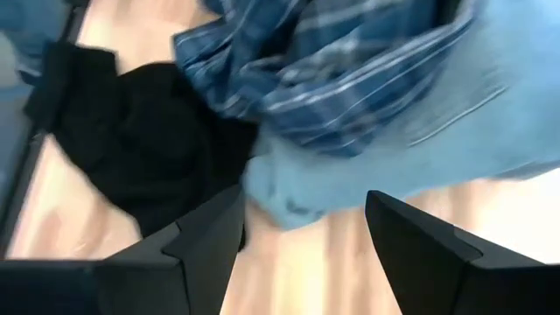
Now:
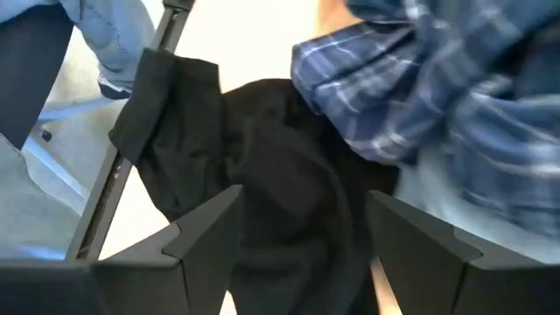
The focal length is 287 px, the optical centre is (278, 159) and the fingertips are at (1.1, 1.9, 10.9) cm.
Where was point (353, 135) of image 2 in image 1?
[213, 101]
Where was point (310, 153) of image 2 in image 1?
[187, 118]
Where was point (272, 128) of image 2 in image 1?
[161, 100]
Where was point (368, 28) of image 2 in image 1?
[219, 25]
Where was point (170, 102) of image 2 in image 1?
[74, 84]
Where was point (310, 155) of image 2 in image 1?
[187, 119]
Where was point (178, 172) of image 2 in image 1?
[86, 136]
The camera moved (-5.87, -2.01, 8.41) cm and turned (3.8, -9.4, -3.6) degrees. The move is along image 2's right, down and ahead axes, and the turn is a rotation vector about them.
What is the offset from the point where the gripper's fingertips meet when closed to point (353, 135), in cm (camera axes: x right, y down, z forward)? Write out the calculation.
Match in image 1: (213, 101)
Lens distortion: small
With the camera's turn undone = (213, 101) rotated by (-3.8, 9.4, 3.6) degrees = (265, 119)
Shift in x = 265 - 353 = -88 px
Pixels from centre = 265 - 278 = -13 px
Depth = (focal length · move right - pixels from centre · move ahead) / shift = (287 · (-5.87) - (-13) · 8.41) / (-88) = (-1684.69 - (-109.33)) / (-88) = -1575.36 / (-88) = 17.9 cm
Right of the camera = (x - centre x) · depth / focal length = (353 - 278) · 17.9 / 287 = 4.7 cm
Down from the camera = (y - centre y) · depth / focal length = (135 - 159) · 17.9 / 287 = -1.5 cm
Offset = (right, down, depth) - fingertips = (4.7, -1.5, 17.9) - (1.1, 1.9, 10.9) = (3.6, -3.4, 7.0) cm
Between the fingers? no
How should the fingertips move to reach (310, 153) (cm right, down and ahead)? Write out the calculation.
Match in image 1: (187, 118)
Lens distortion: small
With the camera's turn undone = (187, 118) rotated by (-3.8, 9.4, 3.6) degrees = (239, 134)
Shift in x = 239 - 310 = -71 px
Pixels from centre = 239 - 278 = -39 px
Depth = (focal length · move right - pixels from centre · move ahead) / shift = (287 · (-5.87) - (-39) · 8.41) / (-71) = (-1684.69 - (-327.99)) / (-71) = -1356.7 / (-71) = 19.1 cm
Right of the camera = (x - centre x) · depth / focal length = (310 - 278) · 19.1 / 287 = 2.1 cm
Down from the camera = (y - centre y) · depth / focal length = (153 - 159) · 19.1 / 287 = -0.4 cm
Offset = (right, down, depth) - fingertips = (2.1, -0.4, 19.1) - (1.1, 1.9, 10.9) = (1.0, -2.3, 8.2) cm
Between the fingers? no
